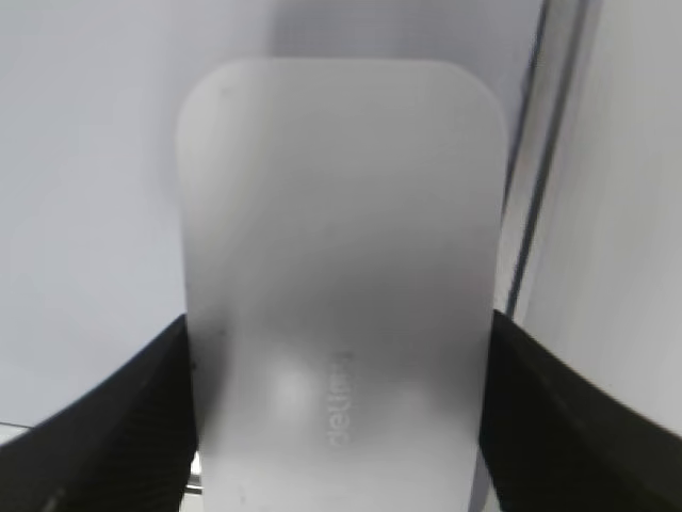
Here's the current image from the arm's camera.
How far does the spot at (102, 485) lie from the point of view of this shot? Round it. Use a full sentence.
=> From where the picture was taken, the spot at (102, 485) is about 7 centimeters away.
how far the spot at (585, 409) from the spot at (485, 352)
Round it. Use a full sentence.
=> The actual distance between the spot at (585, 409) and the spot at (485, 352) is close to 3 centimeters.
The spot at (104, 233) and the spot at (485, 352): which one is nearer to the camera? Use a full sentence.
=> Of the spot at (104, 233) and the spot at (485, 352), nearest the camera position is the spot at (485, 352).
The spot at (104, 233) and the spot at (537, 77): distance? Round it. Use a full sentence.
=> Measured point to point, the spot at (104, 233) and the spot at (537, 77) are 15 centimeters apart.
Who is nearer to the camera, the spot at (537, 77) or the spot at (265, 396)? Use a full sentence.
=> Checking the spot at (537, 77) against the spot at (265, 396), the one with less depth is the spot at (265, 396).
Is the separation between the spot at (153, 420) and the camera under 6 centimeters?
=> no
